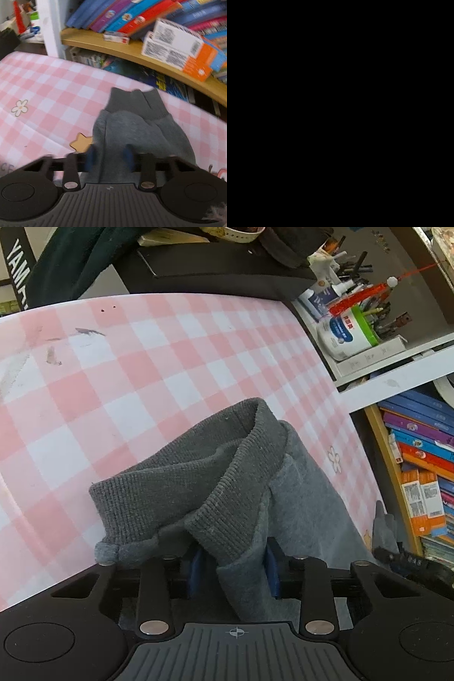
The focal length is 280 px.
Taking the pink checked table cover @ 86,386 as the reference, the spot at pixel 145,304 is farther away by 53 millimetres.
Ranking the spot at pixel 90,502 and the black box @ 219,269 by depth, the farther comes out as the black box @ 219,269.
The Euclidean distance from the black box @ 219,269 to the pink checked table cover @ 86,386 measures 204 millimetres.
Between the spot at pixel 74,467 and the spot at pixel 164,304, the nearer to the camera turns out to be the spot at pixel 74,467.
